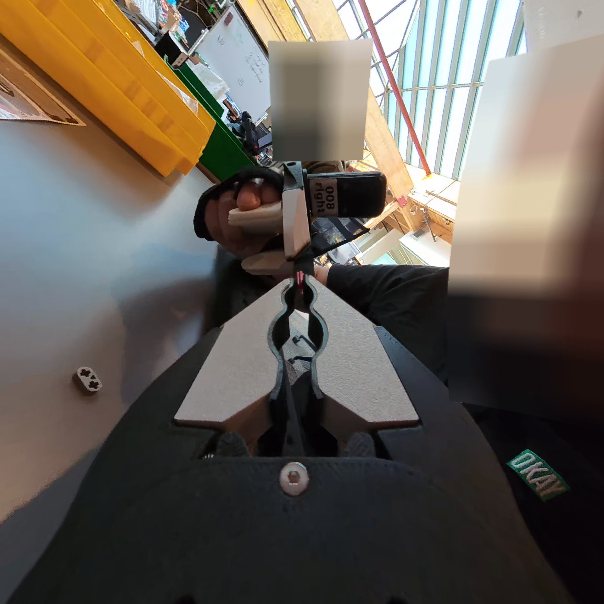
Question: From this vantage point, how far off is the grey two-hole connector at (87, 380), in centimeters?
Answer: The grey two-hole connector at (87, 380) sits about 13.8 cm away.

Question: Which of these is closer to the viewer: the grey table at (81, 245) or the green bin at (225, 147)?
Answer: The grey table is closest.

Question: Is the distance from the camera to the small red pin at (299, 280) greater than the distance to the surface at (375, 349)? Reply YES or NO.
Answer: YES

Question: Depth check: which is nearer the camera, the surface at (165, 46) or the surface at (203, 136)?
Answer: The surface at (203, 136) is nearer.

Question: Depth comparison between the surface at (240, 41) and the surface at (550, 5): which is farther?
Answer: The surface at (240, 41), I'd say.

